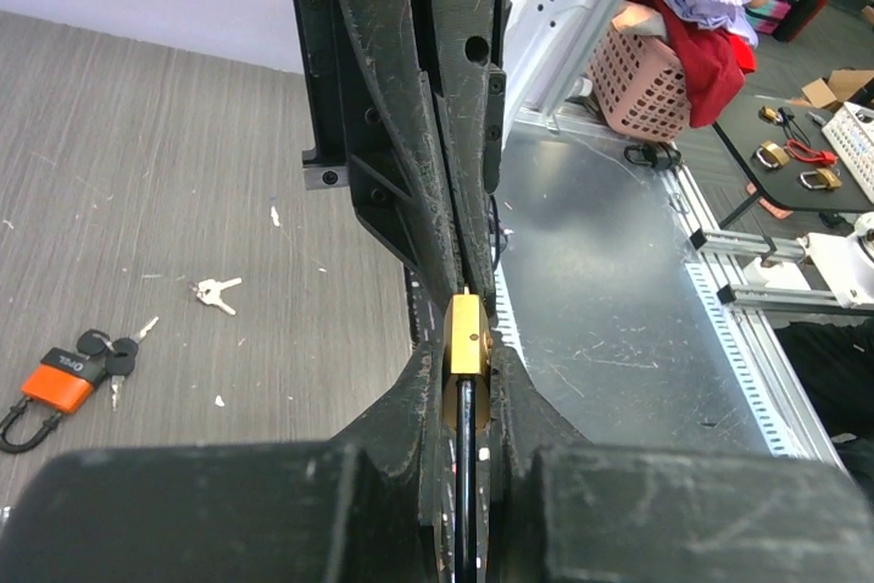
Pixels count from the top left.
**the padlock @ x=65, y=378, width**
about 38 mm

